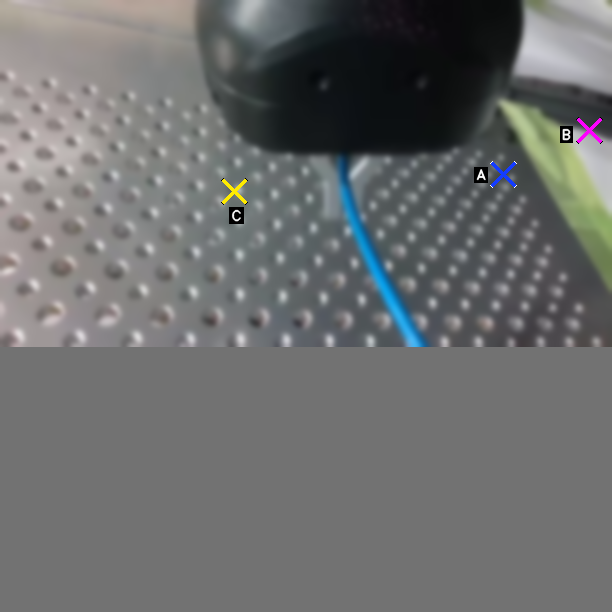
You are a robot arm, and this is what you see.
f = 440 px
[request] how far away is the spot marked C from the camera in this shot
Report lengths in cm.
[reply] 23.5 cm.
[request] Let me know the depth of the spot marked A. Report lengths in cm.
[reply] 31.9 cm.
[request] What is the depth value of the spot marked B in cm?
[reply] 41.6 cm.
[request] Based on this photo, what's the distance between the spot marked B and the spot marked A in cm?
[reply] 16.4 cm.
